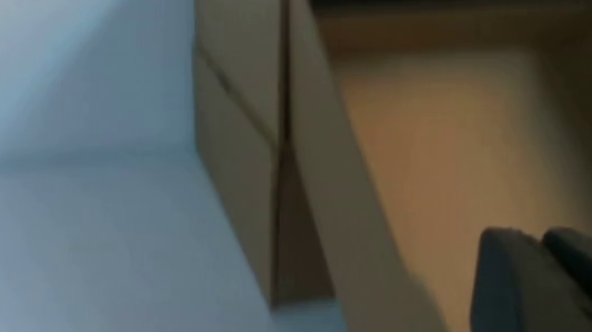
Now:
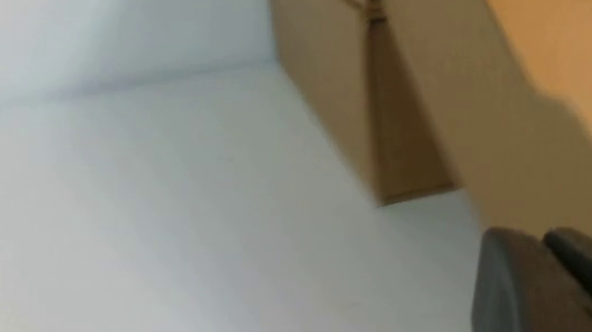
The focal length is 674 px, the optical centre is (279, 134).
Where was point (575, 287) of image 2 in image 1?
on the gripper
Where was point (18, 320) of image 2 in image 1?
out of view
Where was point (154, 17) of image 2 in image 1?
[81, 101]
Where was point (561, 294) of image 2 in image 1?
on the gripper
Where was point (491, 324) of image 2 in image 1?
on the gripper
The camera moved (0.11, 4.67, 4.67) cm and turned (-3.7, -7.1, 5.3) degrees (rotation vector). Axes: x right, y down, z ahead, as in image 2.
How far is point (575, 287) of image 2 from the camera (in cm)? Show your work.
In image 1: it moves with the camera, so can't triangulate
Depth by eye ≈ 9.3 cm
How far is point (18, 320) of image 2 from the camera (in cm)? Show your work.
In image 1: out of view, so can't triangulate
Depth by eye ≈ 37.2 cm
